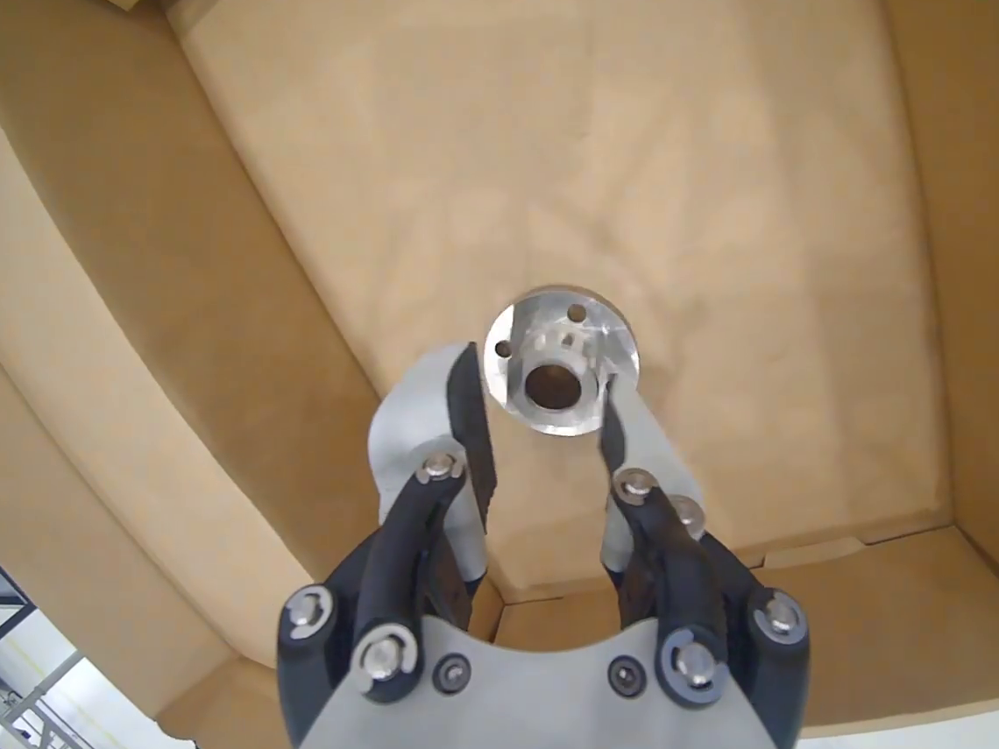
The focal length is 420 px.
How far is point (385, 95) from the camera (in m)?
0.12
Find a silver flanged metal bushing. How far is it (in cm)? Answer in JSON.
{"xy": [555, 347], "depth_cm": 14.2}
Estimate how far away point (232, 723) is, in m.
0.23
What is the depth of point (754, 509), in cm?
15.9
